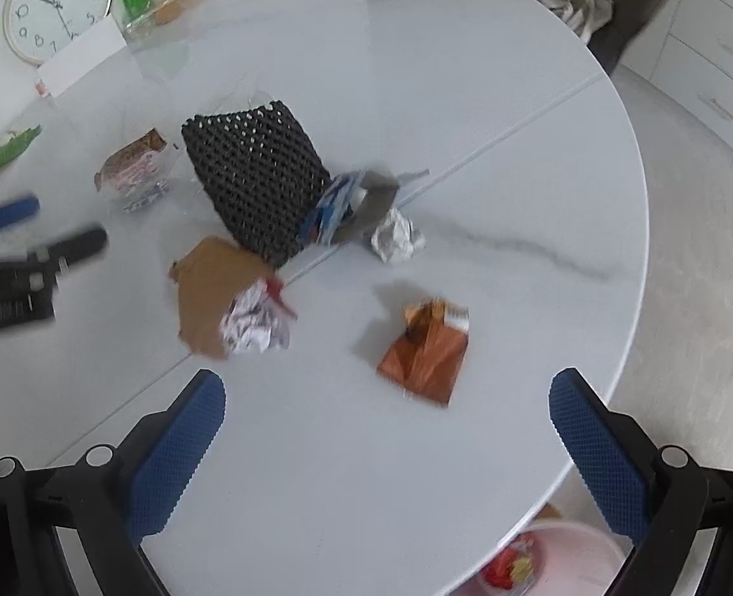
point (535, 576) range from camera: 521mm.
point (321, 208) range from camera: 284mm.
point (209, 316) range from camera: 224mm.
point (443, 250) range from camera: 293mm.
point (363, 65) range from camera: 402mm.
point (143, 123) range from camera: 425mm.
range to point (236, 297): 227mm.
